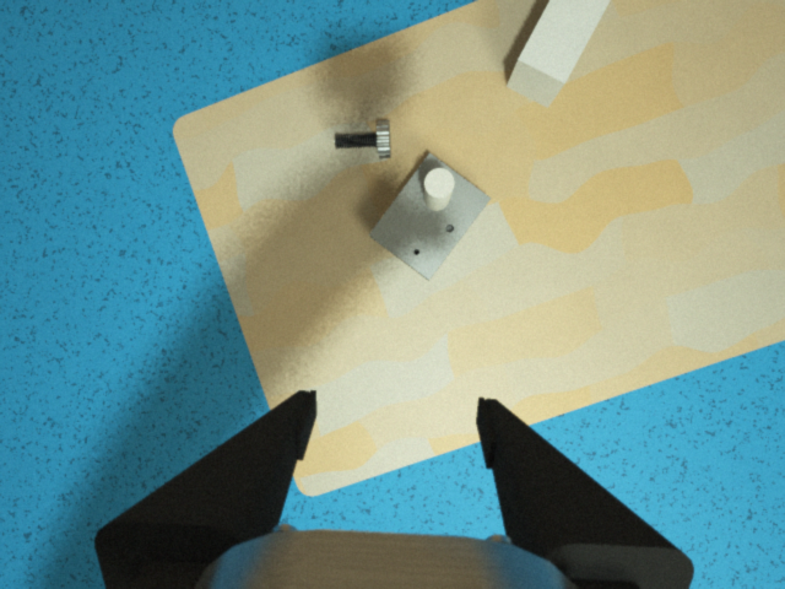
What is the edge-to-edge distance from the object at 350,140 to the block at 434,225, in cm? 2.4 cm
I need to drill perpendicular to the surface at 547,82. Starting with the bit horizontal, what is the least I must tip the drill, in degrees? 1°
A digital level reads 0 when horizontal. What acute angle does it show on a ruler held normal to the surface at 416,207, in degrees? 90°
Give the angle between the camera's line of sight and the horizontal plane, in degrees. 87°
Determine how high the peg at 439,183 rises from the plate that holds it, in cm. 5.1 cm
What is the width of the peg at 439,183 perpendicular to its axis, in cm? 2.0 cm
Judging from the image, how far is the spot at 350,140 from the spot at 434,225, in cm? 9.4 cm
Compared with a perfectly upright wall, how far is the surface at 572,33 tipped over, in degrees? 90°
